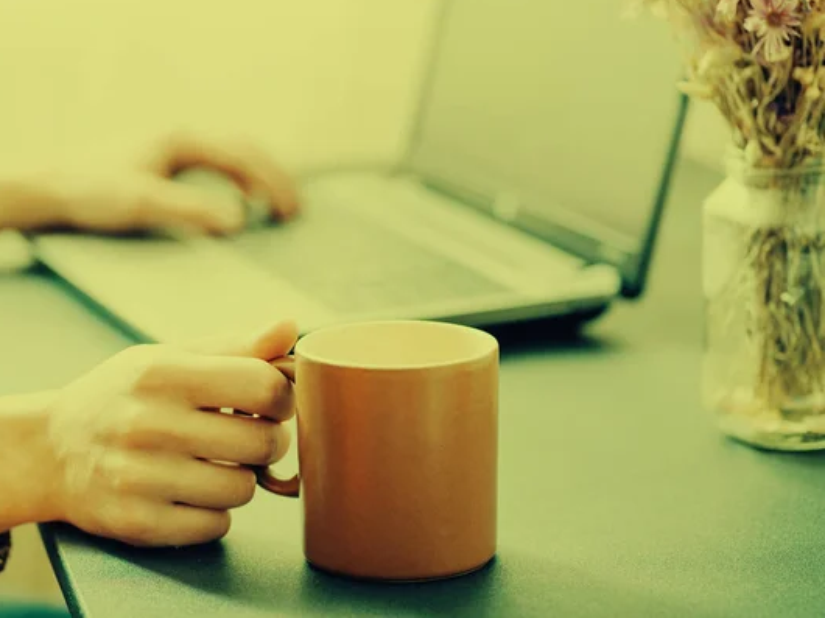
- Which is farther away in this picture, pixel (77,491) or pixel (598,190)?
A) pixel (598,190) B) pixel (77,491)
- A)
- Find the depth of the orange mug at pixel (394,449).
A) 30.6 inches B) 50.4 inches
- A)
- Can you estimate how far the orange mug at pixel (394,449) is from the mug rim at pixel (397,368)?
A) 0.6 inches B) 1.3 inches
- B)
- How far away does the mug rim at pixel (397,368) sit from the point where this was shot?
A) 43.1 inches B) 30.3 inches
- B)
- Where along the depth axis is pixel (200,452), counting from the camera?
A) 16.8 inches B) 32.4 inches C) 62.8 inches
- B)
